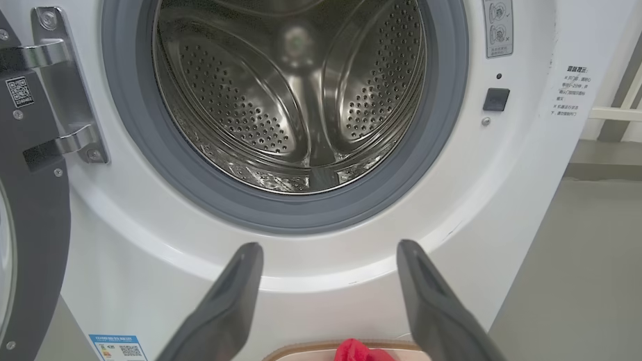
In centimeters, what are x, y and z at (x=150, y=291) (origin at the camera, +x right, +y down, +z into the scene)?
(-23.1, 15.0, 44.4)

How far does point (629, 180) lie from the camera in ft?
4.165

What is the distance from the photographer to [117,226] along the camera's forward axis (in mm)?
403

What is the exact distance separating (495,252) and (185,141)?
39.8 centimetres

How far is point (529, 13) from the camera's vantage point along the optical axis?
1.016ft

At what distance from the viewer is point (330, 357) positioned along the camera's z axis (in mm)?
469

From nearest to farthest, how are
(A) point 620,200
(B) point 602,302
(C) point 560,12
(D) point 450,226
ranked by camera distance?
(C) point 560,12
(D) point 450,226
(B) point 602,302
(A) point 620,200

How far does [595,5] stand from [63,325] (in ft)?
2.953

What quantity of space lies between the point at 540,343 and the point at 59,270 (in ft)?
2.828

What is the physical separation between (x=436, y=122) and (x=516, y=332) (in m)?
0.599

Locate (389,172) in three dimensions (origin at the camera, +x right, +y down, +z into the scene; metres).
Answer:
(0.082, -0.009, 0.408)

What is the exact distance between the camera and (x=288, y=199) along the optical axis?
0.425 meters

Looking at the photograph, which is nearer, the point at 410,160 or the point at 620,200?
the point at 410,160

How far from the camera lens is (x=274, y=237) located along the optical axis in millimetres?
447

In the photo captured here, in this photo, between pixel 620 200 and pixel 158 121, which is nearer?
pixel 158 121

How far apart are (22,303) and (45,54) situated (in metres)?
0.217

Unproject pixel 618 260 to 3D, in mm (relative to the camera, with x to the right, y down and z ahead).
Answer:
(921, 244, 974)

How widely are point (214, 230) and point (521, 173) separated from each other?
374mm

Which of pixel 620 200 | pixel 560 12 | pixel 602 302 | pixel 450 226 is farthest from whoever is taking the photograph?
pixel 620 200

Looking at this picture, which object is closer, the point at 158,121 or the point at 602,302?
the point at 158,121

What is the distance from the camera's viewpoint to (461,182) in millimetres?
394

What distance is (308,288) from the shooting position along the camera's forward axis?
460mm

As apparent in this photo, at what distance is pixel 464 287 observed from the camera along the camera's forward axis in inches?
16.91
